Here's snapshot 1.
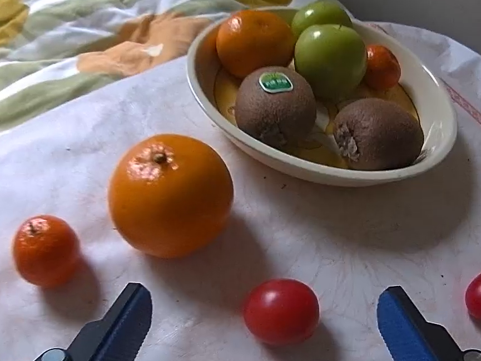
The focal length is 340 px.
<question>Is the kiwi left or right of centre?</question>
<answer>Right</answer>
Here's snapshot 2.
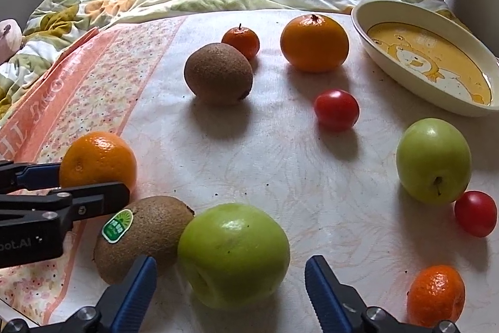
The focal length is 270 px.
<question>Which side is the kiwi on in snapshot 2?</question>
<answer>Left</answer>
